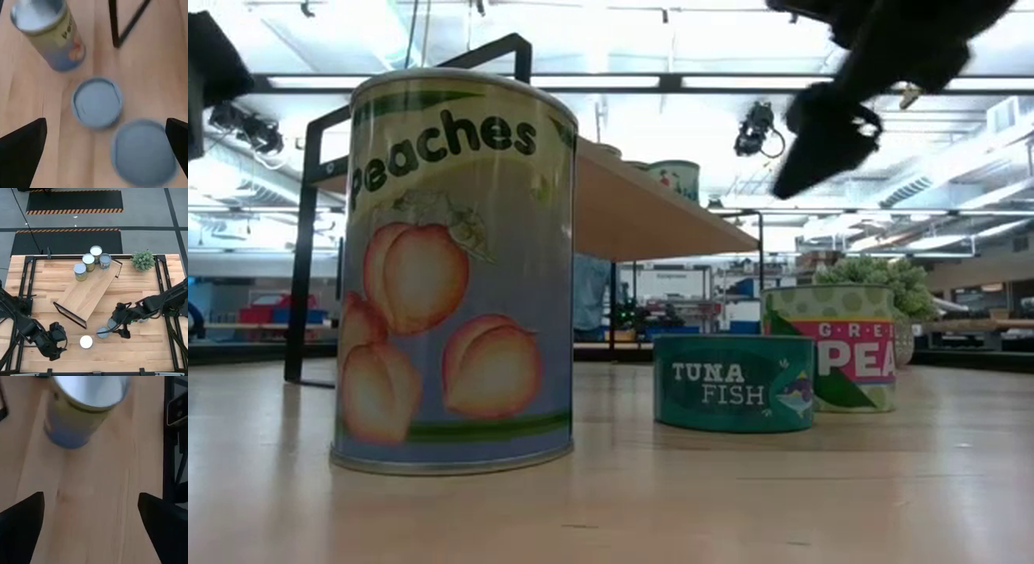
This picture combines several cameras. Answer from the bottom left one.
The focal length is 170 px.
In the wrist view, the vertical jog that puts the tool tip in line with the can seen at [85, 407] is 5.7 cm up.
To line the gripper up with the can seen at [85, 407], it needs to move 0.5 cm to the left.
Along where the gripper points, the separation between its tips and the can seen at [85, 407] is 5.4 cm.
